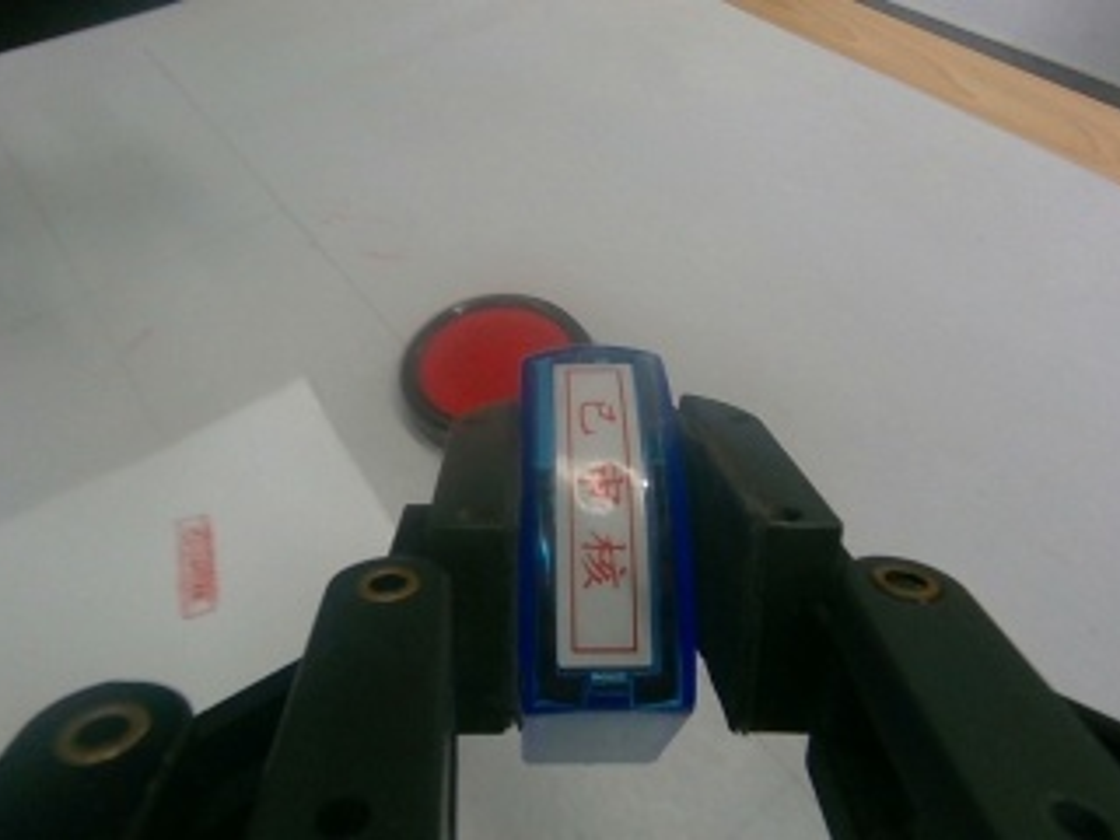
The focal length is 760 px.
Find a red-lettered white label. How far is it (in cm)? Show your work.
Position in the image: (600, 456)
Edges: (601, 365), (605, 666)
Size in pixels = √((605 − 601)² + (666 − 365)²) = 301 px
Actual size ≈ 3.7 cm
Depth = focal length × actual size / size in pixels = 760 × 3.7 / 301 = 9.3 cm
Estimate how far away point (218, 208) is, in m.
0.35
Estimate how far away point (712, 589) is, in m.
0.08
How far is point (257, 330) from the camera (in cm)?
30.1
